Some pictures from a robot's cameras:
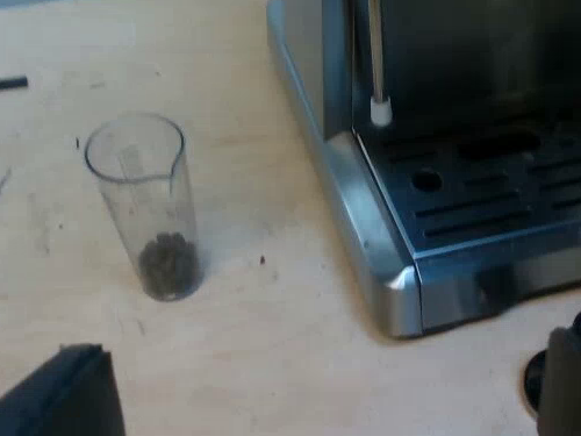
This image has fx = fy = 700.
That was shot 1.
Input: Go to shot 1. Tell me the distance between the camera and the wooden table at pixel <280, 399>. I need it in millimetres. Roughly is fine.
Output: 397 millimeters
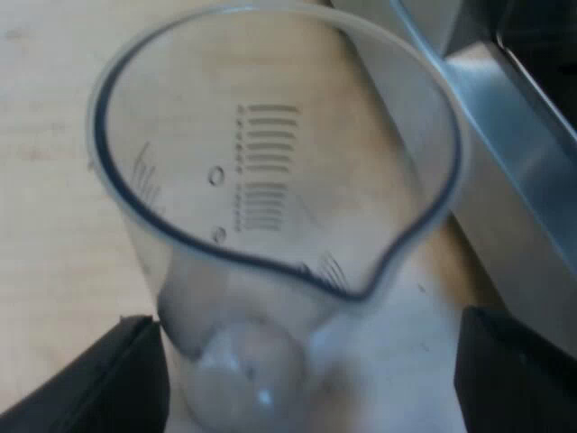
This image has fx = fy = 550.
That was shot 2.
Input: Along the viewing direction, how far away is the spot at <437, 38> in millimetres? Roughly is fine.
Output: 189 millimeters
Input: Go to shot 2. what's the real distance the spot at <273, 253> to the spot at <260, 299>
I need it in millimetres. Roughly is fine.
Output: 21 millimeters
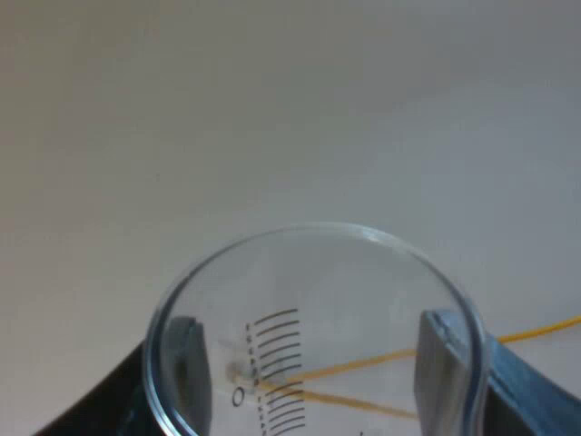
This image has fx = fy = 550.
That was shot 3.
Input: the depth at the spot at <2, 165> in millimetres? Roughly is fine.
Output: 561 millimeters
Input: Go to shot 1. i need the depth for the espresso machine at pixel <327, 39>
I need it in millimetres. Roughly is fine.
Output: 414 millimeters
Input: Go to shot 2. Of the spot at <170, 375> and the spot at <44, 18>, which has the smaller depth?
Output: the spot at <170, 375>
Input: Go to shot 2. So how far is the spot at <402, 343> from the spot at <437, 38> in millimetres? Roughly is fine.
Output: 105 millimeters
